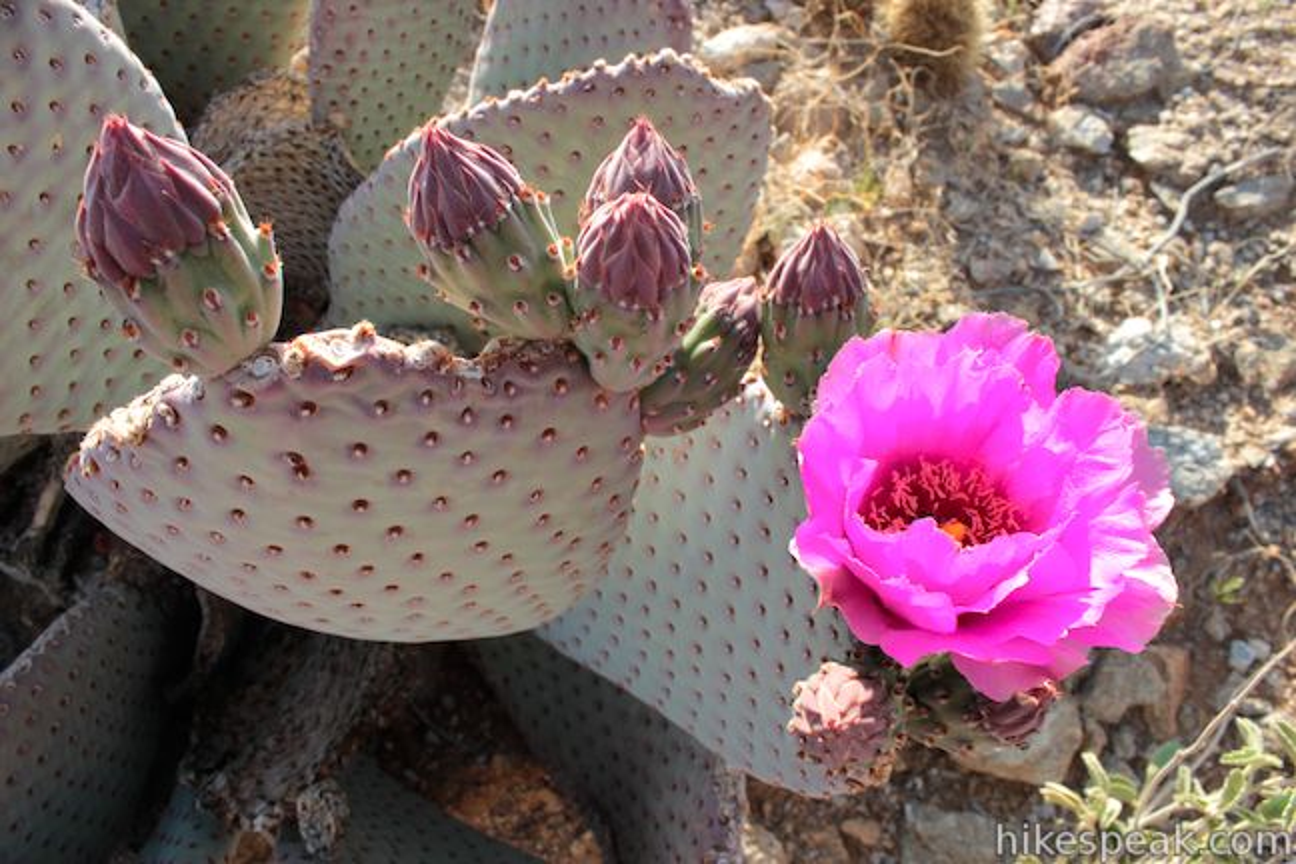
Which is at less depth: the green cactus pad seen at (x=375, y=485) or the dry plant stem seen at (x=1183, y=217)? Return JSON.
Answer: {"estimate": "green cactus pad"}
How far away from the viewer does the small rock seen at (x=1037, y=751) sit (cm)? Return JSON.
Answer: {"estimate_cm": 52.9}
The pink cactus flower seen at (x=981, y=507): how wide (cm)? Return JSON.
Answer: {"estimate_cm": 7.1}
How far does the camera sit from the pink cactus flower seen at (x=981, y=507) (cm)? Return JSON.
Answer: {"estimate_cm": 35.0}
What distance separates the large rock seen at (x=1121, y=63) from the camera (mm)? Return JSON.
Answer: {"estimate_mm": 661}
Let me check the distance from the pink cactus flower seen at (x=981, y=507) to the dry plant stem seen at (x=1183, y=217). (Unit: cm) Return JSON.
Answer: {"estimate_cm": 31.2}
